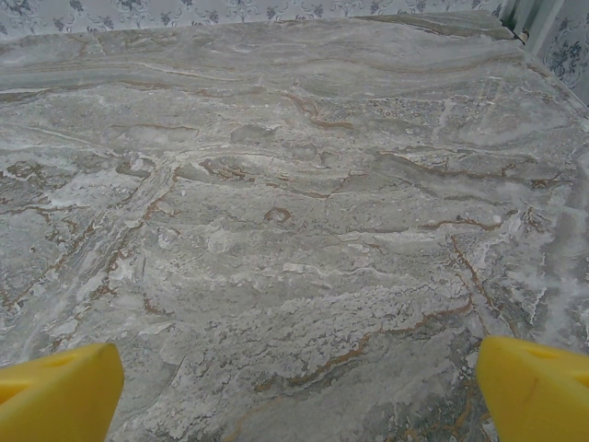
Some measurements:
Work out whether the spot at (x=479, y=218) or the spot at (x=225, y=105) is the more distant one.
1. the spot at (x=225, y=105) 2. the spot at (x=479, y=218)
Answer: 1
From where this photo was taken, how far away is the spot at (x=320, y=68)?
1. 32mm 2. 146mm 3. 69mm 4. 310mm
Answer: 4
Where along the depth axis is the spot at (x=323, y=312), counting from the camera?
1. 1202mm 2. 326mm 3. 626mm 4. 170mm
Answer: 4
So how far away from us is the spot at (x=152, y=238) in this picture?
1. 97mm 2. 199mm 3. 409mm 4. 47mm
Answer: 2
I need to know if the spot at (x=349, y=298) is closer than 100mm to the camera.
1. Yes 2. No
Answer: 2
Give the 3D distance separating the spot at (x=225, y=105) and the spot at (x=320, y=68).
1. 183mm 2. 93mm 3. 47mm
Answer: 2
What depth does the camera see the spot at (x=31, y=411) at?
1. 64mm 2. 127mm
Answer: 1
